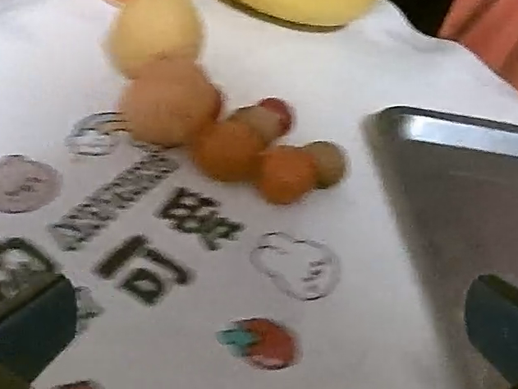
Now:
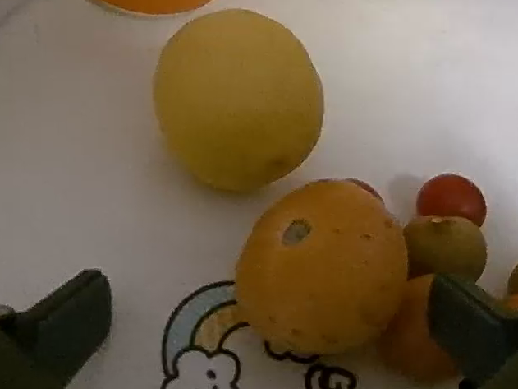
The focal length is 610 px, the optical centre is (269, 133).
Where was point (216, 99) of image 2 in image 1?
[140, 21]
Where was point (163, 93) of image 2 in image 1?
[117, 19]
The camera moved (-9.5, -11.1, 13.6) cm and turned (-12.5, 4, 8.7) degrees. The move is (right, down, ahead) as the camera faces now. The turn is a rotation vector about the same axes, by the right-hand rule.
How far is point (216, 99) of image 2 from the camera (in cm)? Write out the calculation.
Same point in image 1: (140, 21)
Lens distortion: small
With the camera's turn undone = (140, 21) rotated by (12.5, -4, -8.7) degrees = (57, -101)
Parallax in y = -101 - 99 = -200 px
Pixels from centre = -101 - 133 = -234 px
Depth = (focal length * move down - pixels from centre * move ahead) / parallax = (610 * (-11.1) - (-234) * 13.6) / (-200) = (-6771 - (-3182.4)) / (-200) = -3588.6 / (-200) = 17.9 cm
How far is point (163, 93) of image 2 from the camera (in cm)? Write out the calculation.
Same point in image 1: (117, 19)
Lens distortion: too large to triangulate
Depth ≈ 18.0 cm
